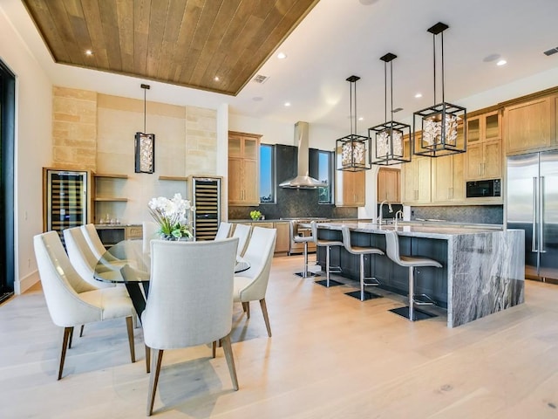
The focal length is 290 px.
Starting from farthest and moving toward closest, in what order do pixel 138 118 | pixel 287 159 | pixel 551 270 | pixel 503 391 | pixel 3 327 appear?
1. pixel 287 159
2. pixel 138 118
3. pixel 551 270
4. pixel 3 327
5. pixel 503 391

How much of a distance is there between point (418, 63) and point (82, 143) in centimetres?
580

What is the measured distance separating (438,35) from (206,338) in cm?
420

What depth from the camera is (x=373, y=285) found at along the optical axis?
4027mm

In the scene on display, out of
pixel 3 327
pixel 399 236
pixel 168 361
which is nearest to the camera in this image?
pixel 168 361

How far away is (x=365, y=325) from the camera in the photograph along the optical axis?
9.34 ft

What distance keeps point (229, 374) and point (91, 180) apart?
4649mm

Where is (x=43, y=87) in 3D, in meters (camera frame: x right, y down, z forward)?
(-3.77, -1.94, 4.69)

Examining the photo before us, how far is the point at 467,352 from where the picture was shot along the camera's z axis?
230cm

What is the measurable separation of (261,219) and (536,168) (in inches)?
202

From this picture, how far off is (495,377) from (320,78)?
448cm

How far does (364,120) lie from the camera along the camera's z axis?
734 centimetres

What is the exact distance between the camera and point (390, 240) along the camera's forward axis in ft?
10.1

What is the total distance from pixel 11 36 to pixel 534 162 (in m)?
7.38

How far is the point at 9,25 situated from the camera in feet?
11.3

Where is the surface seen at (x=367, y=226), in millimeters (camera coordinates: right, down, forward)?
(1213, 233, 4023)

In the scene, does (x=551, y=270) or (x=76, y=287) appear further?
(x=551, y=270)

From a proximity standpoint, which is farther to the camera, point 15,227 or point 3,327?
point 15,227

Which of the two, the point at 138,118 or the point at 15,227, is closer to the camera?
the point at 15,227

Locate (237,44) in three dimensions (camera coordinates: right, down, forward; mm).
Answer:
(-546, -2167, 3871)

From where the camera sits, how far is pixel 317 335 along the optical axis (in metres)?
2.61

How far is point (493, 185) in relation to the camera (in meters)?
5.34

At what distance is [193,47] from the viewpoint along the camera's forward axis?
392 centimetres
